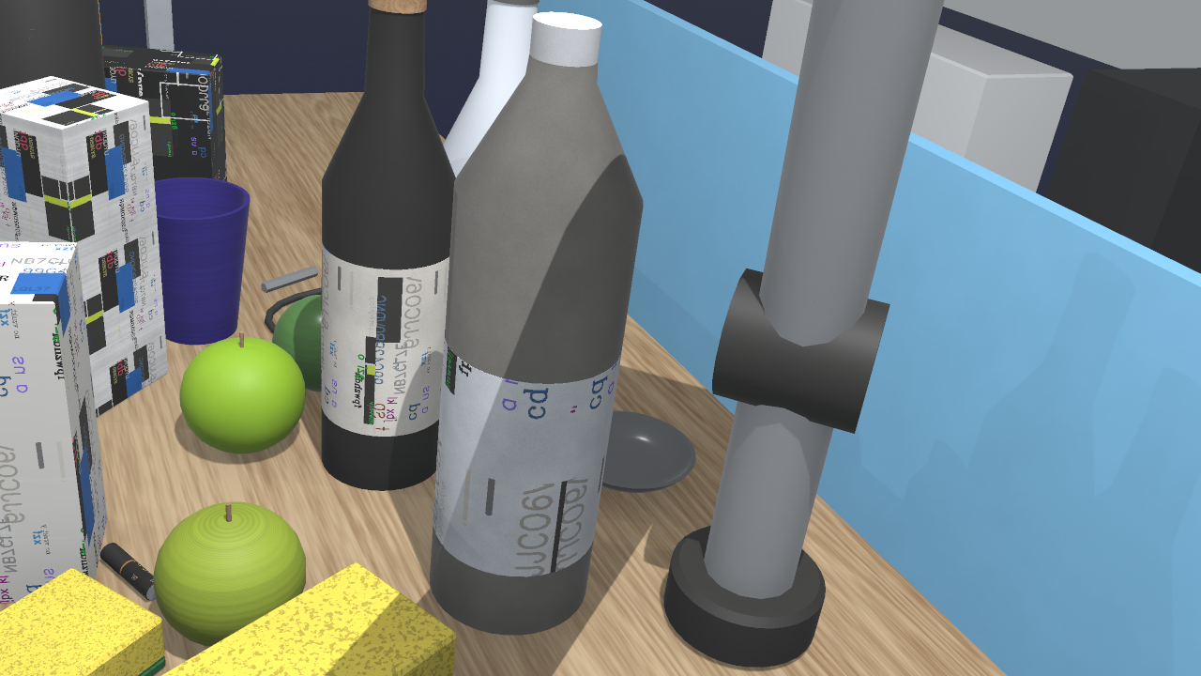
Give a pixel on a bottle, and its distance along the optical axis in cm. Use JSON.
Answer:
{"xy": [533, 343], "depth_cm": 50.1}

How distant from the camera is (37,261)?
52.3cm

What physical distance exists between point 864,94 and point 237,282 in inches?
20.65

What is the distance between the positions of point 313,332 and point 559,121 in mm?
319

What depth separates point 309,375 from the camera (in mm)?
736

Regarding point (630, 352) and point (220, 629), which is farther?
point (630, 352)

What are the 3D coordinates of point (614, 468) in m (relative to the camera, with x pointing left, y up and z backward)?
(-0.009, -0.085, -0.723)

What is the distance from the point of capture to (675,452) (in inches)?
29.12

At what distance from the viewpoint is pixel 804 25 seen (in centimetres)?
194.4

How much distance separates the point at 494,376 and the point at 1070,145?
5.864 ft

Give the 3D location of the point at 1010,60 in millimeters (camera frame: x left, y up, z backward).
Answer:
(-635, 429, -1713)

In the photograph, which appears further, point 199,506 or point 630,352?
point 630,352

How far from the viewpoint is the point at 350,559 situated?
0.622m

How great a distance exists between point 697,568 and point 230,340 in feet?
1.045

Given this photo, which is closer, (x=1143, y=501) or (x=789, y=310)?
(x=789, y=310)

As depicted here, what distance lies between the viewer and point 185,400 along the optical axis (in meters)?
0.666

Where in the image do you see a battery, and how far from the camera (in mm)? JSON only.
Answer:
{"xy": [129, 569], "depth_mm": 579}

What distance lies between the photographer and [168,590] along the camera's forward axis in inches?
20.54

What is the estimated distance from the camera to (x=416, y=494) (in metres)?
0.681
